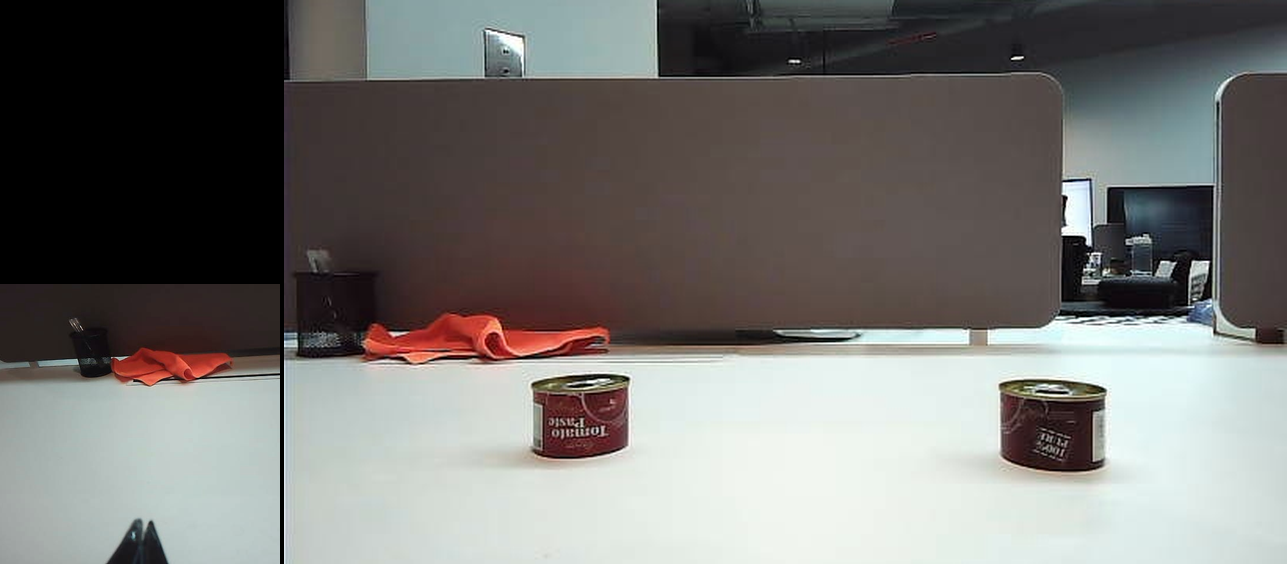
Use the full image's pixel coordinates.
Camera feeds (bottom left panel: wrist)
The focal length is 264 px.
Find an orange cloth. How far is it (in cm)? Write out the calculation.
Position in the image: (168, 364)
Endpoints: (110, 364), (218, 371)
Apparent size = √((218 − 110)² + (371 − 364)²) = 108 px
Physical size ≈ 26.4 cm
Depth = focal length × physical size / apparent size = 264 × 26.4 / 108 = 64.5 cm
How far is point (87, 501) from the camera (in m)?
0.31
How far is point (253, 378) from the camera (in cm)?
56.9
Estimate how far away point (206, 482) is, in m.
0.32
